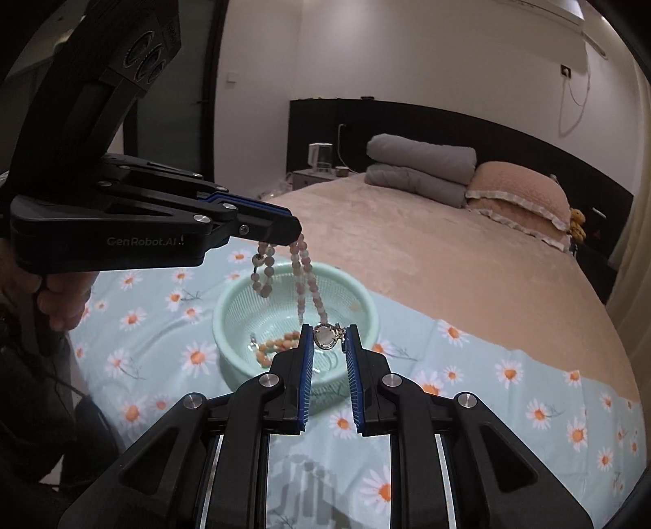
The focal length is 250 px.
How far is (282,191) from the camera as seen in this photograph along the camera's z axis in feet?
7.106

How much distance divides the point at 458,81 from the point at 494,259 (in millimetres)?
1426

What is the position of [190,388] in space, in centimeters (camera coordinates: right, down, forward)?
(-17.4, 15.3, 26.6)

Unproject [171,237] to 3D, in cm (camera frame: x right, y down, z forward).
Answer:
(-5.2, -1.2, 7.3)

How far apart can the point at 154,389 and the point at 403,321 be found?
1.326 feet

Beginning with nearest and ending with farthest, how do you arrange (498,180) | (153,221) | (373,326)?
(153,221) < (373,326) < (498,180)

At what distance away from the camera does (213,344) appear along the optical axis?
13.15 inches

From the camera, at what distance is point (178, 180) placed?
123 millimetres

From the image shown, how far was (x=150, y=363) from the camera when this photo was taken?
286 mm

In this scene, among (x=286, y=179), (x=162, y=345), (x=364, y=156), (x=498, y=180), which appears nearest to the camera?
(x=162, y=345)

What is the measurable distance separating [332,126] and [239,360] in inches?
81.15

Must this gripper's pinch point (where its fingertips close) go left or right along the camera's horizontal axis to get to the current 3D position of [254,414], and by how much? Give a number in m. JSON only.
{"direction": "left", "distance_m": 0.021}

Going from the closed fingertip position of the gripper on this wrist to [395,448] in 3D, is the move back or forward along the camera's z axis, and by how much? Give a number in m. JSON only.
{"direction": "back", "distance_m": 0.073}

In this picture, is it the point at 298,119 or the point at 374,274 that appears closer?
the point at 374,274

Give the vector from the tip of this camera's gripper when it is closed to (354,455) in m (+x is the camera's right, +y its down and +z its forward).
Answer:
(0.032, 0.166, 0.089)

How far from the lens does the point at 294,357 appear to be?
95 mm

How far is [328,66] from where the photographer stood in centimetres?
163.6

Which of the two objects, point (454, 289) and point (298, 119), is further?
point (298, 119)

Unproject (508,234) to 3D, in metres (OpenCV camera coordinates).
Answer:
(0.867, -0.174, 0.934)

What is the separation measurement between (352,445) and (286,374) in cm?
21.9

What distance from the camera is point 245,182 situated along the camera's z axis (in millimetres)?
1984

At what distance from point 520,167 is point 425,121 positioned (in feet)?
2.381

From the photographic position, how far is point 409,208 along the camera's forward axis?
3.425 feet

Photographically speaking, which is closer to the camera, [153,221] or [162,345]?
[153,221]

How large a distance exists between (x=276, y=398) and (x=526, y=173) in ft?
5.210

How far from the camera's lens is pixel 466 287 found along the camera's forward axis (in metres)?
0.515

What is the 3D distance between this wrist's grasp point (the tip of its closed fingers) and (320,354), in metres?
0.228
